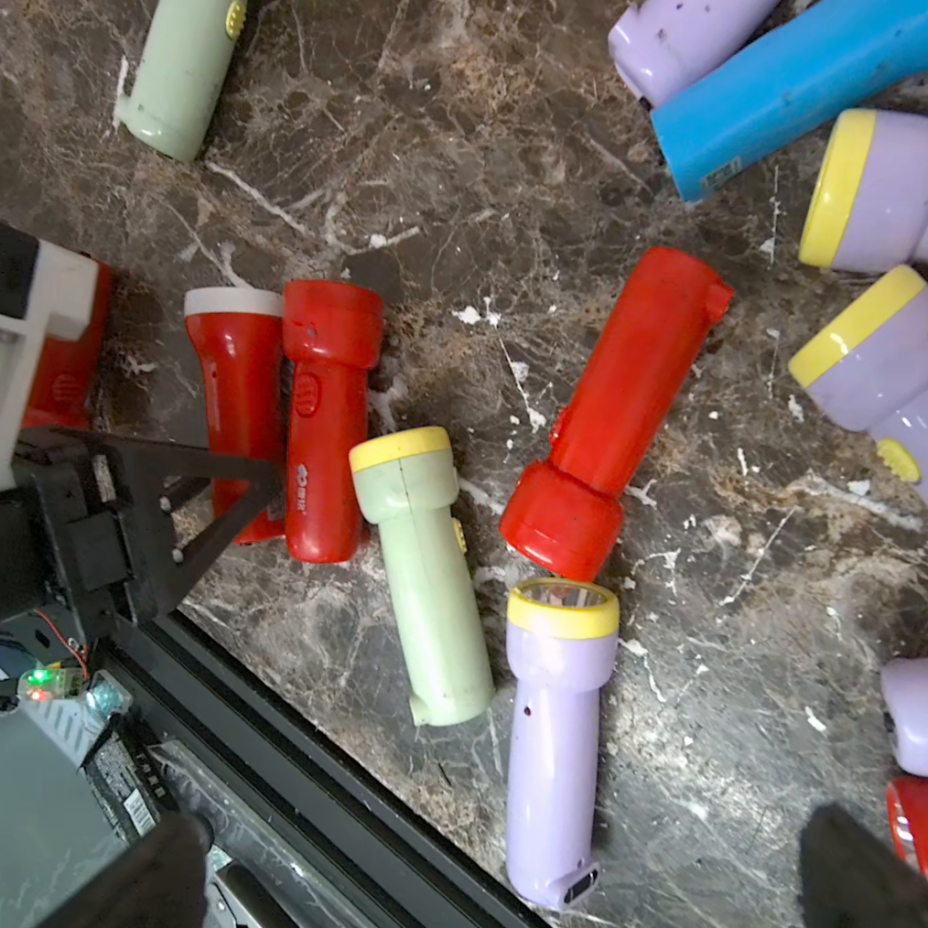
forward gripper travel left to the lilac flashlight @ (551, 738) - 11.4 cm
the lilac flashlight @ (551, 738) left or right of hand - right
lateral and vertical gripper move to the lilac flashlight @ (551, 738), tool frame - right 1.9 cm / down 10.0 cm
